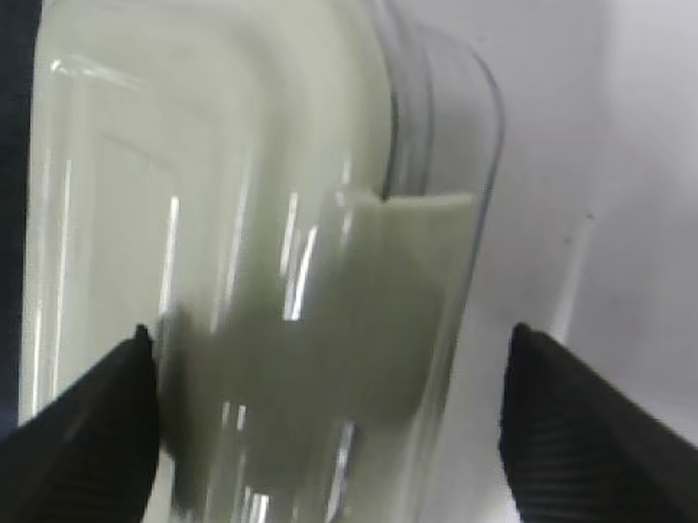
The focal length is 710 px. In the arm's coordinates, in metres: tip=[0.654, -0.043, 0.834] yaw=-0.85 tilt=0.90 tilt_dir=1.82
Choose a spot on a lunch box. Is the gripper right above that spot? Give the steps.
Lunch box: pixel (262, 266)
Going straight down, the gripper lands at: (328, 375)
Offset right in the image ≈ 0.009 m, ignoring height (the point only appears left of the landing spot because of the viewpoint)
Offset up in the image ≈ 0.021 m
Image right, in the arm's axes = (cos(yaw), sin(yaw)) = (cos(-0.85), sin(-0.85)) = (0.660, -0.751)
Image up, in the arm's axes = (-sin(yaw), cos(yaw)) = (0.751, 0.660)
Move = offset right · image right + offset up · image up = 0.009 · (0.660, -0.751) + 0.021 · (0.751, 0.660) = (0.022, 0.007) m
Target = tip + move = (0.654, -0.043) + (0.022, 0.007) = (0.676, -0.036) m
Length of the move = √(0.022² + 0.007²) = 0.023 m
Lined up (within 0.02 m)? 0.023 ≥ 0.02, so no
